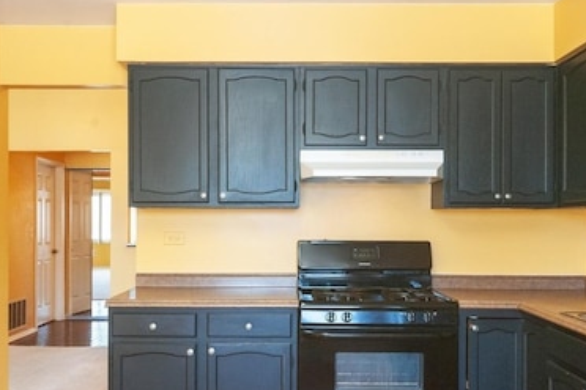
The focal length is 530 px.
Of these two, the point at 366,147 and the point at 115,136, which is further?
the point at 115,136

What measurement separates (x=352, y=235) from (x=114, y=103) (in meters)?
3.35

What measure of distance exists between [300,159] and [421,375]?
1.27 m

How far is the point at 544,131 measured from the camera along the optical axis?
2.95m

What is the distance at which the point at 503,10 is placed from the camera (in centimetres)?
310

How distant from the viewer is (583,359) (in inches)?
79.8

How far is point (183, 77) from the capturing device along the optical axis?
2936 mm

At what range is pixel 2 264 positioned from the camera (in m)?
3.19

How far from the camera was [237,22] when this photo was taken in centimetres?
303

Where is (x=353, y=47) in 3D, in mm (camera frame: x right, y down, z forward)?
(336, -818, 3040)

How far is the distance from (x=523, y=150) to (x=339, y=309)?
137cm

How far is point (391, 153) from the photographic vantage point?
9.55 ft

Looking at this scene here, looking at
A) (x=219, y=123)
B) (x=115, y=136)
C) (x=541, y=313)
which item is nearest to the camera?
(x=541, y=313)

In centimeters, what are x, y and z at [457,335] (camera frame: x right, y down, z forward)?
(80, 69, 257)

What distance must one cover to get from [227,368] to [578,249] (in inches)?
86.2

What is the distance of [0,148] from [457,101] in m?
2.70

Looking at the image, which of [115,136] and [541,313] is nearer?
[541,313]

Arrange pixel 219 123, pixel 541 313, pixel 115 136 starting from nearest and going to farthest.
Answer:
pixel 541 313 < pixel 219 123 < pixel 115 136

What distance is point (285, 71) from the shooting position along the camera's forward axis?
9.69 ft

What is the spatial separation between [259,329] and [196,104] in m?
1.26

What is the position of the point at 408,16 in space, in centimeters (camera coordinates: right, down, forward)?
(65, -100, 307)

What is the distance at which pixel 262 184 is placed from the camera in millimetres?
2901
